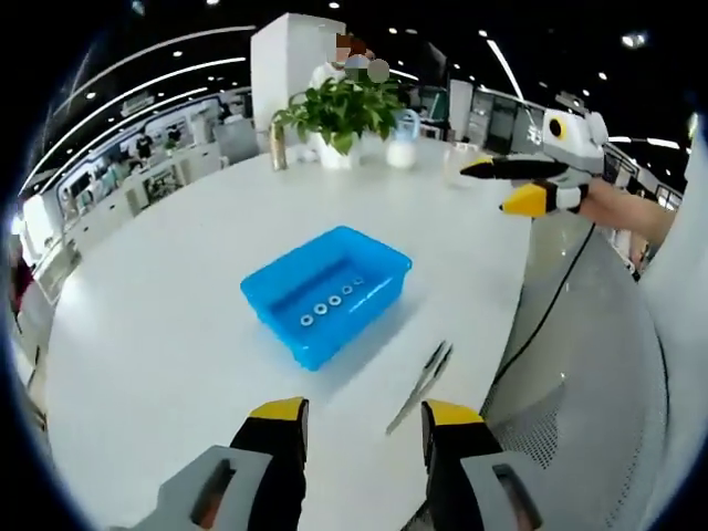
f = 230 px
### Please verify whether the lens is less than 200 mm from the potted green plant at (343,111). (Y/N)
N

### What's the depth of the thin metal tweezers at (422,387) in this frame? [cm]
around 21.5 cm

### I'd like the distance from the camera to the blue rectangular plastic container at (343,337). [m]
around 0.234 m

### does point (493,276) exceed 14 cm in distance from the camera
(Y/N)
Y

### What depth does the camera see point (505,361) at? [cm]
around 24.0 cm

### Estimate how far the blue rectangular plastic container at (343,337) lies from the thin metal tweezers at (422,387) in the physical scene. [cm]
around 9.5 cm

